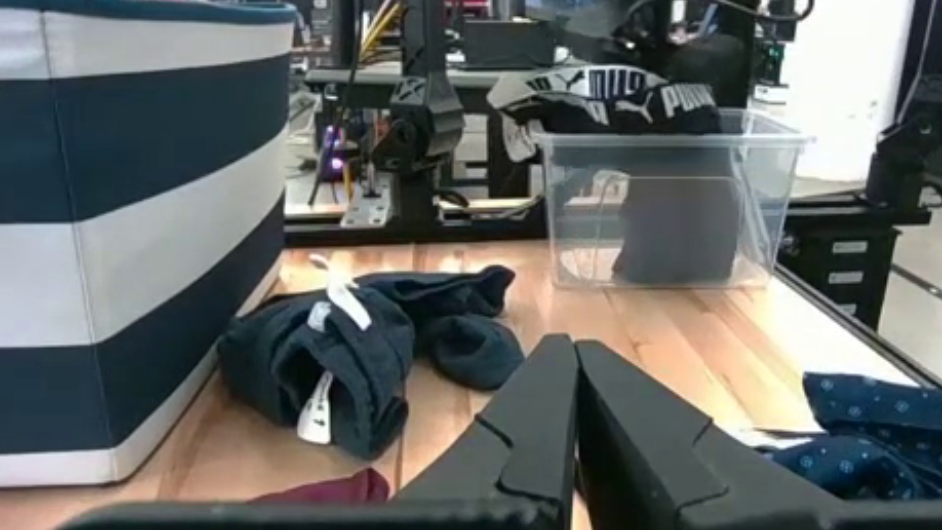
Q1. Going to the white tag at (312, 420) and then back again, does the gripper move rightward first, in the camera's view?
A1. no

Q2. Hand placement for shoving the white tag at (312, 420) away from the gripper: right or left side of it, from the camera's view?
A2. right

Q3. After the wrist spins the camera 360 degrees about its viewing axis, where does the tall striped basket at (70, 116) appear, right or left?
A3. left

